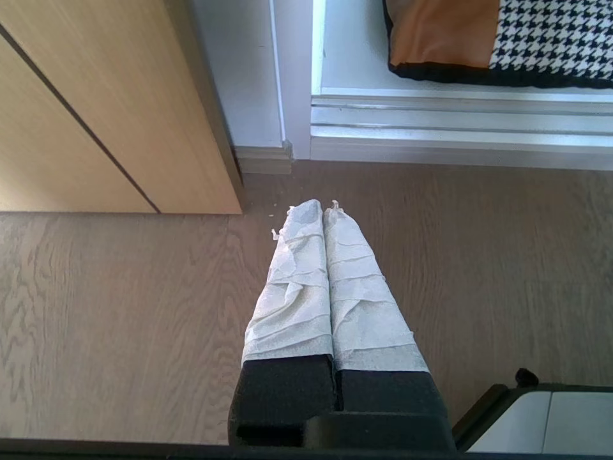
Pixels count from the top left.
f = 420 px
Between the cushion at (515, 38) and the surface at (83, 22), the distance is sixty-five centimetres.
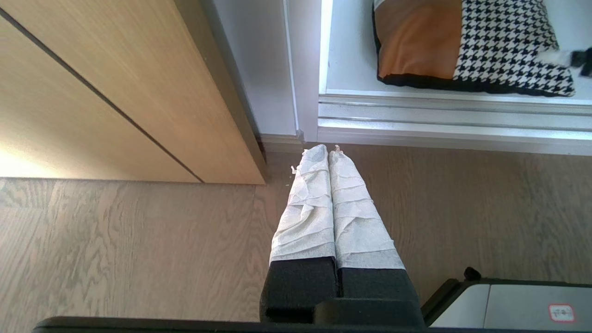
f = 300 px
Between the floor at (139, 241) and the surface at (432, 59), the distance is seventy-nine centimetres.
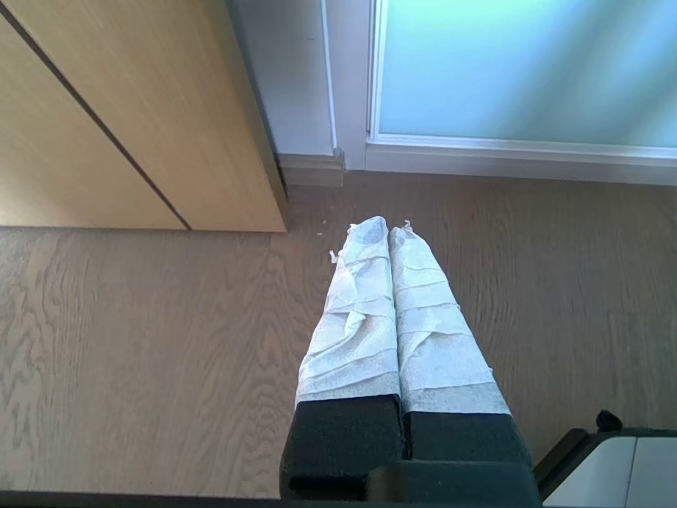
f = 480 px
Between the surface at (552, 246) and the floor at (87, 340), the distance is seventy-five centimetres.
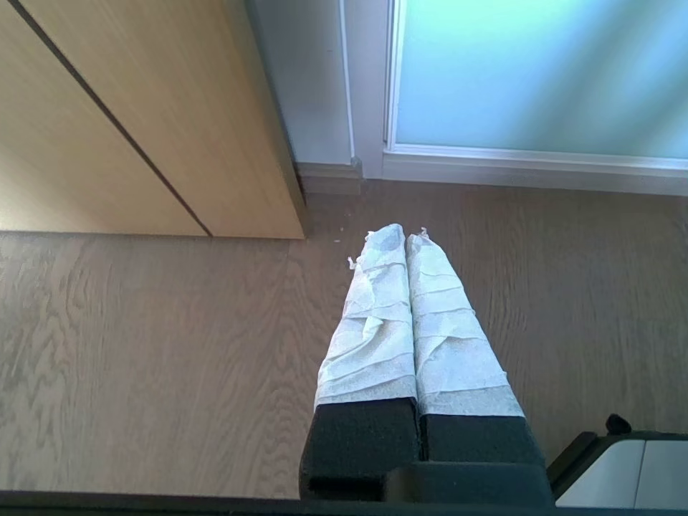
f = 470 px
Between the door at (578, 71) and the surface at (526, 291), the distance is thirty-four centimetres.
